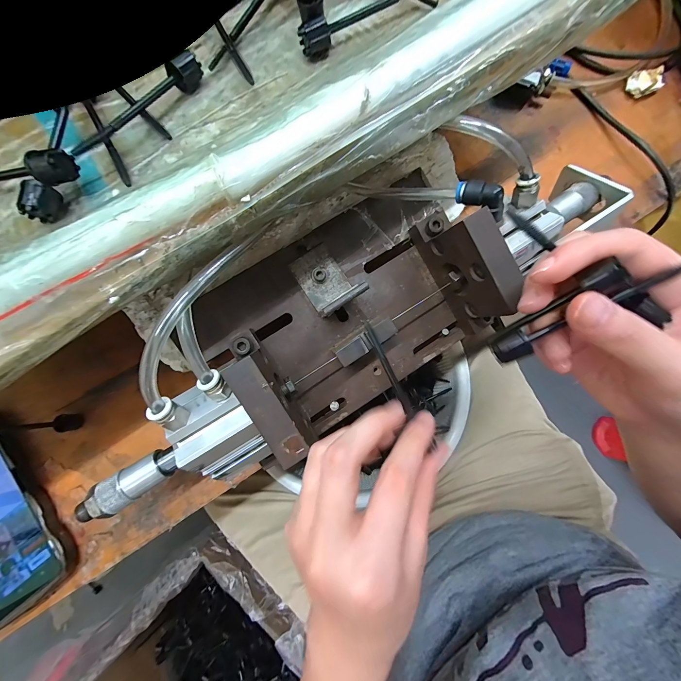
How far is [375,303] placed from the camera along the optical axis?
248mm

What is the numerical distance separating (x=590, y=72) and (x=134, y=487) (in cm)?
61.4

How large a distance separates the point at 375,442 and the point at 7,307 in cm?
18.6

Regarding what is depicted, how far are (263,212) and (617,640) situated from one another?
31.9cm

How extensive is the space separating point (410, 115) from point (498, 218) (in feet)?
0.283

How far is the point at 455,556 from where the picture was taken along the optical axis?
0.297 metres

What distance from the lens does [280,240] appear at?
0.249 m

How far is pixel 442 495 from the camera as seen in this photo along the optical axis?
1.228ft

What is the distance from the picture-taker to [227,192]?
147mm

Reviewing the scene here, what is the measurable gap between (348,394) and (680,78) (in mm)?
526

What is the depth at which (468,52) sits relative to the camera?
16.6cm

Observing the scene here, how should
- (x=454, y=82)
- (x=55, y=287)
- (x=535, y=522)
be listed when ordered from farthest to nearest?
(x=535, y=522)
(x=454, y=82)
(x=55, y=287)

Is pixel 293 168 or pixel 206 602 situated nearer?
pixel 293 168

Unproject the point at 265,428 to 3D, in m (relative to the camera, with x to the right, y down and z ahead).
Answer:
(-0.044, 0.052, 0.171)

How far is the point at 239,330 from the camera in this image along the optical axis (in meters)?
0.232

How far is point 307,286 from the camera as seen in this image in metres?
0.233

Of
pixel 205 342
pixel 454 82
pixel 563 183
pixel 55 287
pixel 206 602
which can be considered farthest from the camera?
pixel 206 602

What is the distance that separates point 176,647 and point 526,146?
1038mm

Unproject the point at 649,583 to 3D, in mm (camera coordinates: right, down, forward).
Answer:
(199, 157, 187)

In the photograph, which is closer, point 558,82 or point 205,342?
point 205,342

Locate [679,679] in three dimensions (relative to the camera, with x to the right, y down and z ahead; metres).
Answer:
(0.173, 0.173, 0.148)

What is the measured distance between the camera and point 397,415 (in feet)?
0.537

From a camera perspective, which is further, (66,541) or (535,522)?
(535,522)
